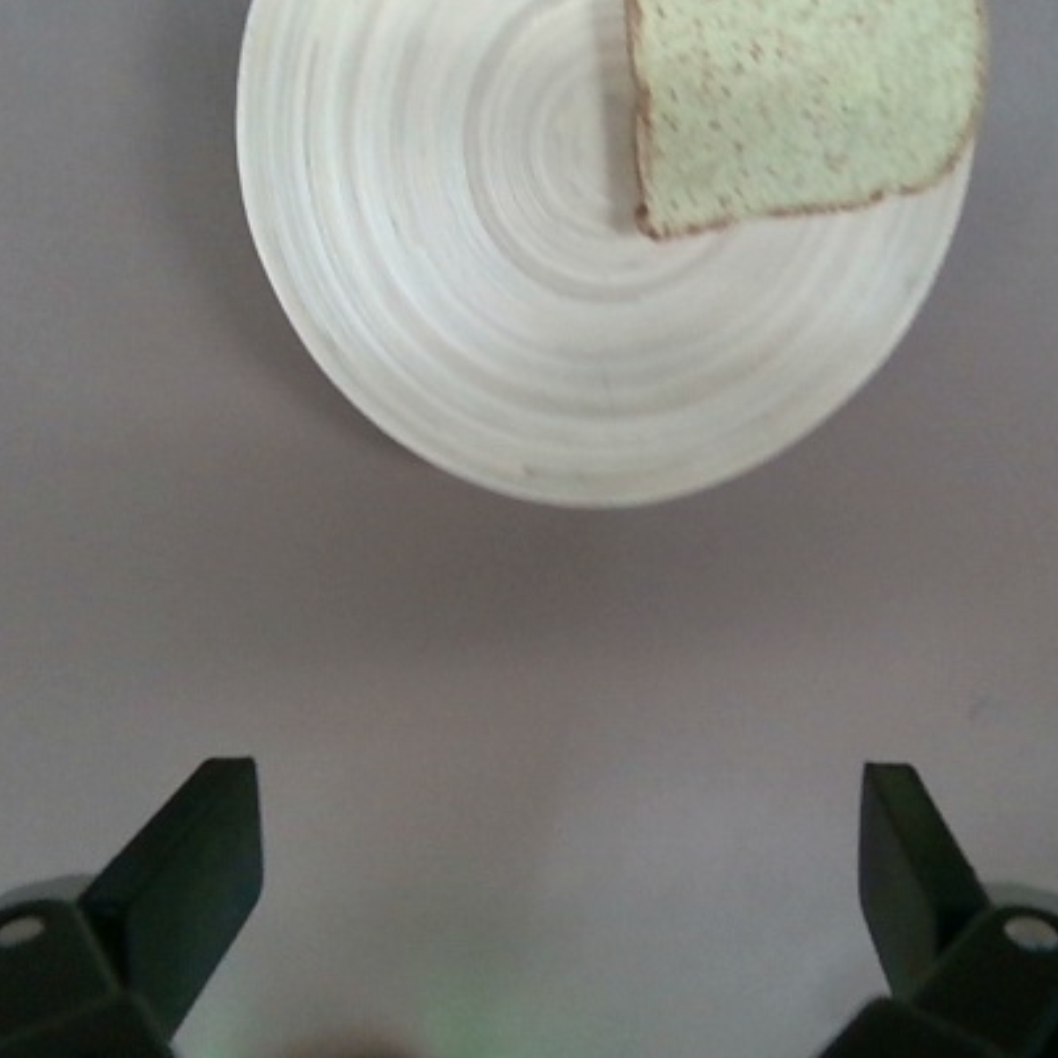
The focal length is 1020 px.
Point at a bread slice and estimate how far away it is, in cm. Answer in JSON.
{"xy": [811, 64], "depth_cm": 41.1}
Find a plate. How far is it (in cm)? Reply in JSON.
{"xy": [438, 85], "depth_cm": 39.6}
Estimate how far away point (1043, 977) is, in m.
0.097
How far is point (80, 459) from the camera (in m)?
0.421
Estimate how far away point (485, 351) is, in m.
0.439
